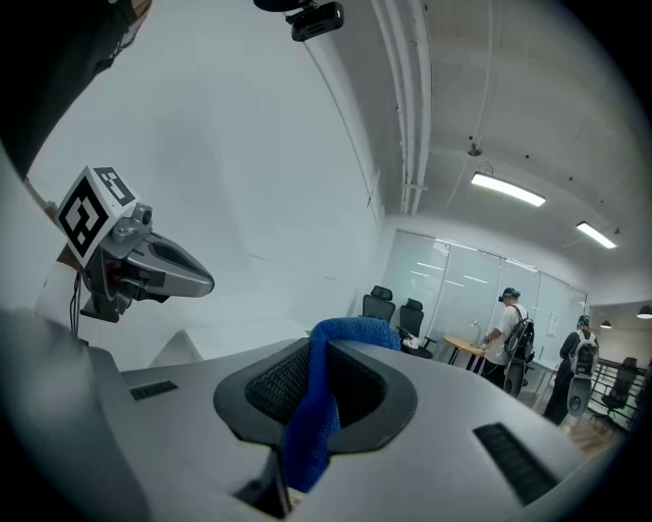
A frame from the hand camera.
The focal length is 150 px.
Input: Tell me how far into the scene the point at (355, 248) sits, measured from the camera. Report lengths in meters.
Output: 1.81 metres
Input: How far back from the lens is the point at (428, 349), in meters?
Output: 2.24 metres
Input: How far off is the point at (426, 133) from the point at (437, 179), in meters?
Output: 1.70 metres
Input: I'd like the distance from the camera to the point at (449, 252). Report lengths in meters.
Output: 2.40 metres
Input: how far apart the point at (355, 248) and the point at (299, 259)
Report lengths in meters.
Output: 1.03 metres
